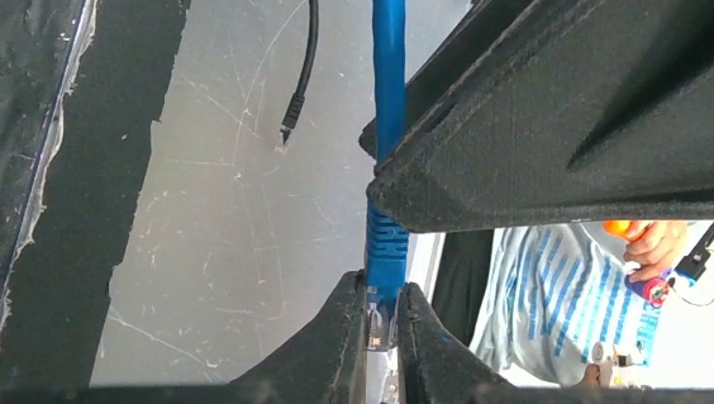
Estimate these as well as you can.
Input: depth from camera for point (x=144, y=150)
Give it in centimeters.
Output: About 31 centimeters from the camera.
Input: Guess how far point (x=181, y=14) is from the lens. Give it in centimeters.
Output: About 31 centimeters from the camera.
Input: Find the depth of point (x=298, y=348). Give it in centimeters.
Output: 9 centimeters.
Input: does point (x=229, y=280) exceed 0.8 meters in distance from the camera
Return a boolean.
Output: false
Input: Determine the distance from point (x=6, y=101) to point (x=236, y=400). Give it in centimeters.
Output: They're about 26 centimeters apart.
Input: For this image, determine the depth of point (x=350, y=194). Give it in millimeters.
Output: About 496 millimeters from the camera.
